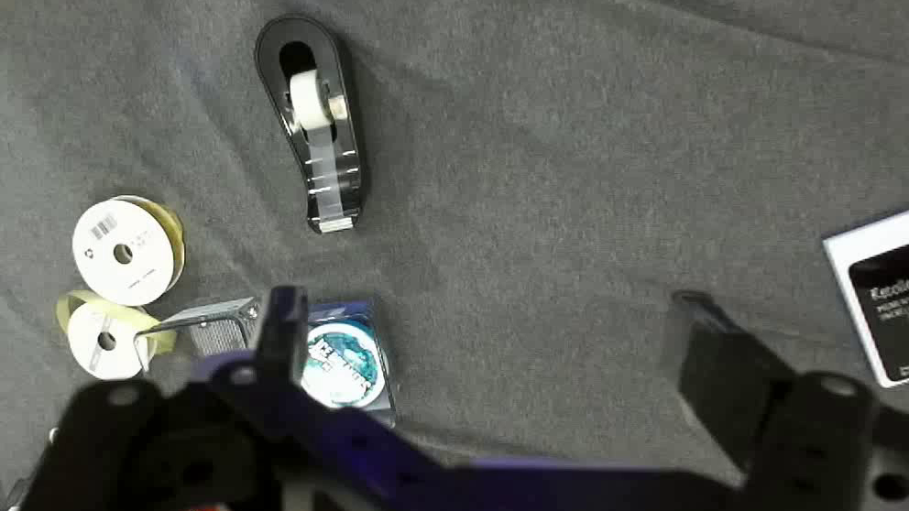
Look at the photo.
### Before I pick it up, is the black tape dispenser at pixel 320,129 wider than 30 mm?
Yep

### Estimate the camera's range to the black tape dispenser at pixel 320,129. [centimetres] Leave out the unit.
51.3

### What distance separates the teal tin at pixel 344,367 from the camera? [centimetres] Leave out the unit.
55.5

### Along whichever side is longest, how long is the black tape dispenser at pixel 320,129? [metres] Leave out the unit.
0.170

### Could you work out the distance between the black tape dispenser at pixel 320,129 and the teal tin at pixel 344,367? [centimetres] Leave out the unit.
19.5

